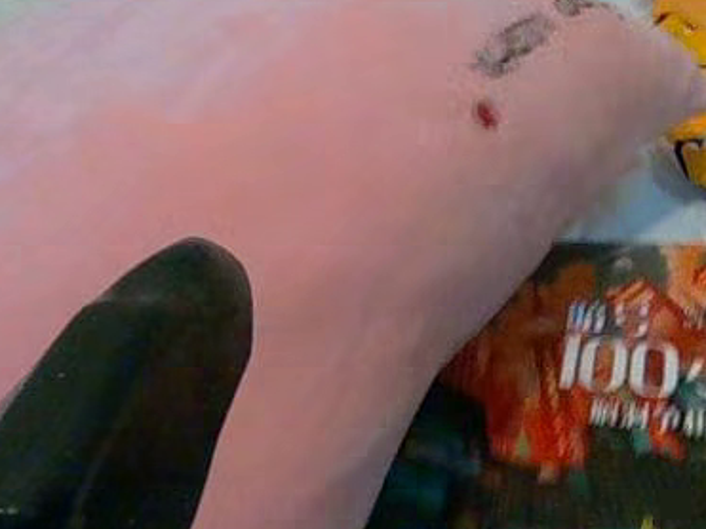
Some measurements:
what is distance of point (522,335) to the camera
[cm]
29.2
How far are point (179,345) and the dark book at pixel (619,482) from each other in cm?
19.8
Depth reading at the dark book at pixel (619,482) in cm?
24.0
I'd like the distance from the camera to point (71,193). [cm]
20.2
Point (278,248) is how far from point (71,193) in cm?
5.4
As seen in the photo, which lies farther from the camera: point (676,436) or point (179,345)?
point (676,436)
What distance separates point (596,263) from the camera in cm?
30.9
What distance separates point (596,263) from point (478,314) in cm?
9.7
